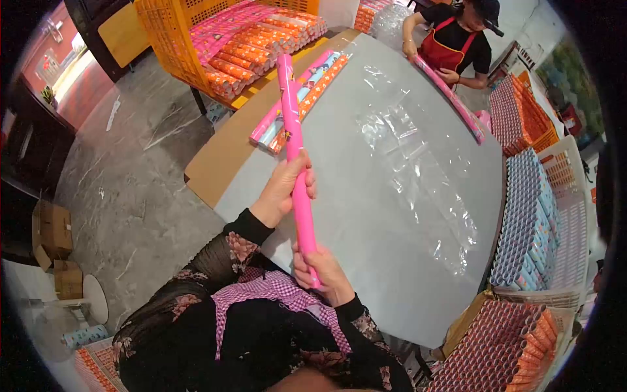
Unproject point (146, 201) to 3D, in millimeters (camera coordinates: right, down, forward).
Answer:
(-915, 39, 897)

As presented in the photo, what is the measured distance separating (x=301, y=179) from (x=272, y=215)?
0.268ft

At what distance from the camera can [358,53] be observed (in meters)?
0.629

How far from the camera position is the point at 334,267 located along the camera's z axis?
360 millimetres

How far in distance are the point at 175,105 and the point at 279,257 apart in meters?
1.246

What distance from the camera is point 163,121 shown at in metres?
0.995

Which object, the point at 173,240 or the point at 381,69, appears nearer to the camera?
the point at 381,69

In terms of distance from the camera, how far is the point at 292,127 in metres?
0.349

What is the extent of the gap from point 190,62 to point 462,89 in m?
2.418

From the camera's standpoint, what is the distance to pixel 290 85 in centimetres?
34.7

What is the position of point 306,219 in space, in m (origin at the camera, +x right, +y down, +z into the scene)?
(0.004, 0.044, 0.351)

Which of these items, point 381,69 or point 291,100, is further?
point 381,69

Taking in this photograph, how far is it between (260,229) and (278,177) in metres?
0.102

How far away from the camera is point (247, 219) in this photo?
1.169ft

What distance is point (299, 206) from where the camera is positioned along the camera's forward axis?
0.347 metres

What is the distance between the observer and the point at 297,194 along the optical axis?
0.347 meters

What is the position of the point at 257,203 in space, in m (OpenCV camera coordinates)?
(-0.083, 0.016, 0.348)

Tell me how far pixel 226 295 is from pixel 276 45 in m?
0.739

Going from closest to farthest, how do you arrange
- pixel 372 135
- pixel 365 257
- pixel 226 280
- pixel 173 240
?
pixel 226 280 → pixel 365 257 → pixel 372 135 → pixel 173 240

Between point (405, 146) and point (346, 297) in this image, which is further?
point (405, 146)

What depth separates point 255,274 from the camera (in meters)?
0.473

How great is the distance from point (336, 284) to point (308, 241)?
0.101 metres

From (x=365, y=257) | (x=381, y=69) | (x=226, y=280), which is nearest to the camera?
(x=226, y=280)
